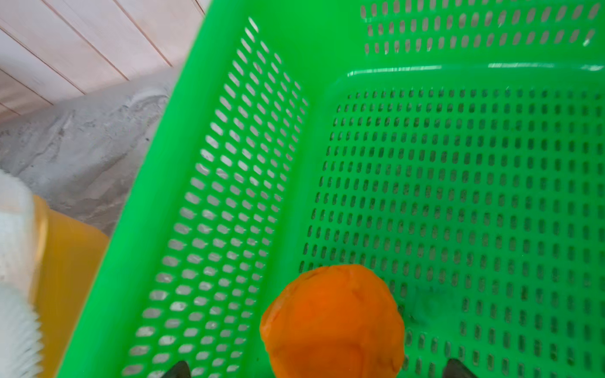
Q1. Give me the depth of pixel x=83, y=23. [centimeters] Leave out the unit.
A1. 33.6

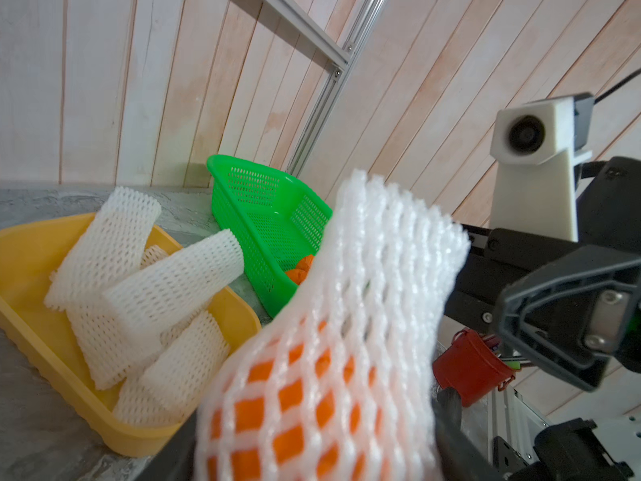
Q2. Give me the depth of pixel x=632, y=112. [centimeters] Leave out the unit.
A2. 49.2

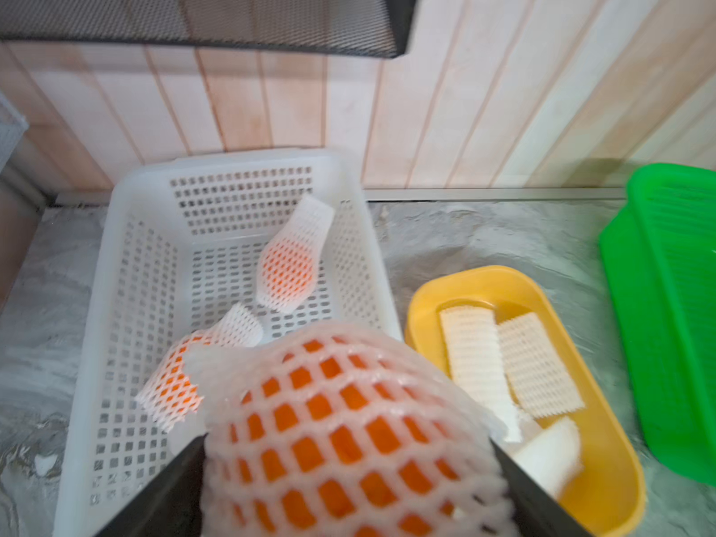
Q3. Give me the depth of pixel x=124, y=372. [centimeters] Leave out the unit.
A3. 25.5

